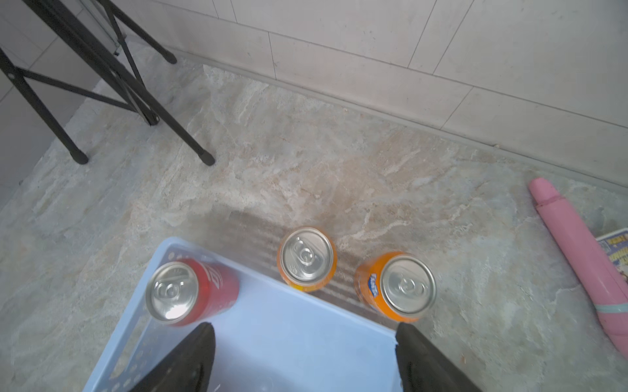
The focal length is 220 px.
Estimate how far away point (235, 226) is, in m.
0.36
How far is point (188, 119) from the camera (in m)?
0.43
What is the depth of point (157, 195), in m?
0.39
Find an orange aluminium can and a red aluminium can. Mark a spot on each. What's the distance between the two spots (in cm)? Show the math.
Orange aluminium can: pixel (393, 281), depth ≈ 21.6 cm
Red aluminium can: pixel (193, 289), depth ≈ 22.5 cm
Gap in the image plane ≈ 20.1 cm
Depth gap = 22.5 - 21.6 = 0.9 cm
Total distance = √(gap in the image plane² + depth gap²) = √(20.1² + 0.9²) = 20.1 cm
